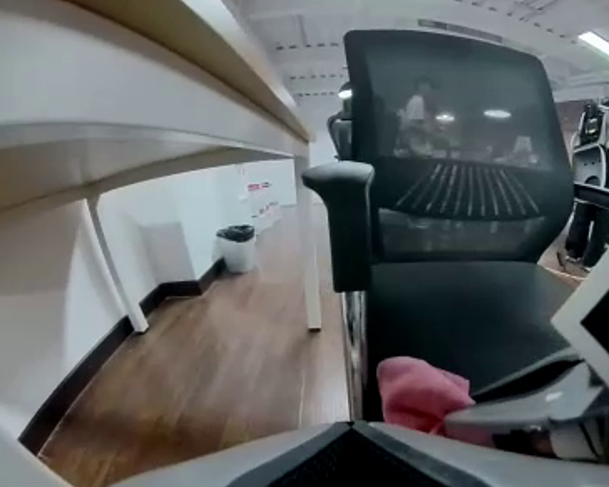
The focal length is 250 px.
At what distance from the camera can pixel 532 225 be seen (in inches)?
16.85

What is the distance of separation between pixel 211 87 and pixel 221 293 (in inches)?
56.60

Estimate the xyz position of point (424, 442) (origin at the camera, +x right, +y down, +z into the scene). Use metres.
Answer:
(0.042, 0.071, 0.066)

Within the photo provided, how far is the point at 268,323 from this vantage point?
1140 millimetres

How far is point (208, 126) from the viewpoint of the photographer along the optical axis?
7.76 inches

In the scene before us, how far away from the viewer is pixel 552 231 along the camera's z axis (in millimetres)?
413

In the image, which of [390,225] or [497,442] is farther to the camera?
[390,225]

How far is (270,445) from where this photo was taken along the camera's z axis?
0.074 metres

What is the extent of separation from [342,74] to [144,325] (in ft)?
17.588

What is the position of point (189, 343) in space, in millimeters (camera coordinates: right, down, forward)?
(-528, 426, 1046)

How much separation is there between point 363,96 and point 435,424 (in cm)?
53.8

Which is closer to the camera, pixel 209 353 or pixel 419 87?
pixel 419 87

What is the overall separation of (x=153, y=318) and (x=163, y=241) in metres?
0.431

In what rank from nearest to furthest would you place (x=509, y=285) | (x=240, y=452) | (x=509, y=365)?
(x=240, y=452), (x=509, y=365), (x=509, y=285)

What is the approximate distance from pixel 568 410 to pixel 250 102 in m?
0.355

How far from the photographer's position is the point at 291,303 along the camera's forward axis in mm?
1303

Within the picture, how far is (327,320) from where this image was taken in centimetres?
111.4

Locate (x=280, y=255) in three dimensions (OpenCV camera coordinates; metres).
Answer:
(-0.194, 0.090, 2.047)

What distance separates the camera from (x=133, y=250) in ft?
4.205

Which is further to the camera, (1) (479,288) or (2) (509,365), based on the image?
(1) (479,288)

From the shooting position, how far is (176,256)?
143.6 cm

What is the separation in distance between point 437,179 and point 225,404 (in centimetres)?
86.6

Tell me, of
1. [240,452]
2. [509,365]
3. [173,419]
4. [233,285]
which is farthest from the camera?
[233,285]
